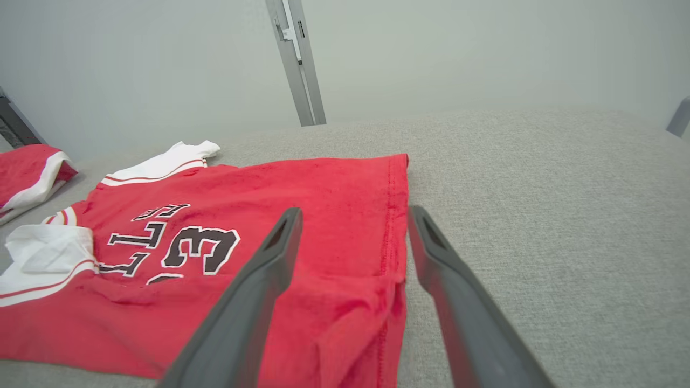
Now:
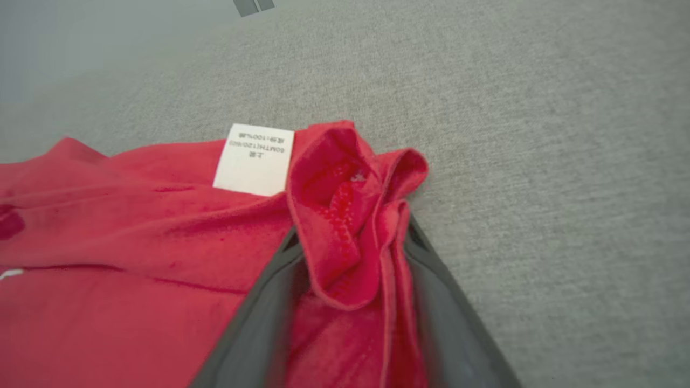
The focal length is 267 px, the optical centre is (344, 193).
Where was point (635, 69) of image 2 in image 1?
[523, 210]
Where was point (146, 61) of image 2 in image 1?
[243, 148]
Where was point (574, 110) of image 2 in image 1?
[486, 227]
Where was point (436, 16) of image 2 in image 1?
[429, 161]
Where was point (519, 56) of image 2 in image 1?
[467, 194]
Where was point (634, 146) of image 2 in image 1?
[509, 248]
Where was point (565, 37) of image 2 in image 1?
[493, 187]
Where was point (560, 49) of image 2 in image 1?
[488, 193]
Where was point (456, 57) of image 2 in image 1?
[434, 189]
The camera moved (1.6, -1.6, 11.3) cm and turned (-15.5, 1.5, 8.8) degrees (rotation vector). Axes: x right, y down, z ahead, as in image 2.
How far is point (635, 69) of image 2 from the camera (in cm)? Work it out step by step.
Match in image 1: (523, 210)
Lens distortion: too large to triangulate
Depth ≈ 10.8 cm
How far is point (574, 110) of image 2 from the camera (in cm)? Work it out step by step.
Match in image 1: (486, 227)
Lens distortion: small
Corrected for the turn = (486, 227) rotated by (15.5, -1.5, -8.8) degrees = (477, 133)
Parallax in x = 477 − 574 = -97 px
Pixels from centre = 477 − 344 = 133 px
Depth = (focal length × move right − pixels from centre × move ahead) ÷ parallax = (267 × 1.6 − 133 × 11.3) ÷ (-97) = (427.2 − 1502.9) ÷ (-97) = -1075.7 ÷ (-97) = 11.1 cm
